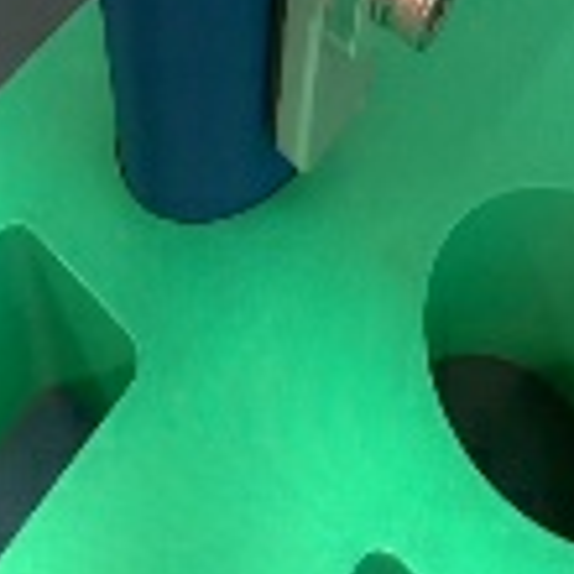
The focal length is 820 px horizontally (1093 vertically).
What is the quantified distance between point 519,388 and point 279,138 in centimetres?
9.9

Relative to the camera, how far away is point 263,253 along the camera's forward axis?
0.152 m

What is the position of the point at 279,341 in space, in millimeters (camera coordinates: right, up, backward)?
(-2, -7, -146)

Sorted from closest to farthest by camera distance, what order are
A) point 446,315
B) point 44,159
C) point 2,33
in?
point 44,159
point 446,315
point 2,33

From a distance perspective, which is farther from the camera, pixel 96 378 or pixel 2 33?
pixel 2 33

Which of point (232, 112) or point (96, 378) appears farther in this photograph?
point (96, 378)

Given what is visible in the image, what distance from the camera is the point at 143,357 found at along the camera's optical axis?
142 mm

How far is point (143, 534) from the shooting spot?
0.131 metres

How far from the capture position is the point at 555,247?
0.176 meters

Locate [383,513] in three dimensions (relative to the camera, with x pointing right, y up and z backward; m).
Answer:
(0.015, -0.027, -0.136)

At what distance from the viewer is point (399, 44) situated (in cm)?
17.7

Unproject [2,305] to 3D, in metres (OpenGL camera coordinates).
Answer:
(-0.058, -0.003, -0.160)

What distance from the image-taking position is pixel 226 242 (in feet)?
0.499

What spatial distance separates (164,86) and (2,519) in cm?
9.5

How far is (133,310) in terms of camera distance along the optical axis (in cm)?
14.6

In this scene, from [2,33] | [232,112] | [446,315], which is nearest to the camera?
[232,112]

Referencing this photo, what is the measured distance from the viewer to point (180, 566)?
0.425ft

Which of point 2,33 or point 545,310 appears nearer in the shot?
point 545,310

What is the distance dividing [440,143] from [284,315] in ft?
0.145

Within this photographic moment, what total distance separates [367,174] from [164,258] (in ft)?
0.138

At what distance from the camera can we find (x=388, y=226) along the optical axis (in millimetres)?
158

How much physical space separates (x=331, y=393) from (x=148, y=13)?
59 mm

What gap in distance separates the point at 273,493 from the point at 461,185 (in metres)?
0.060
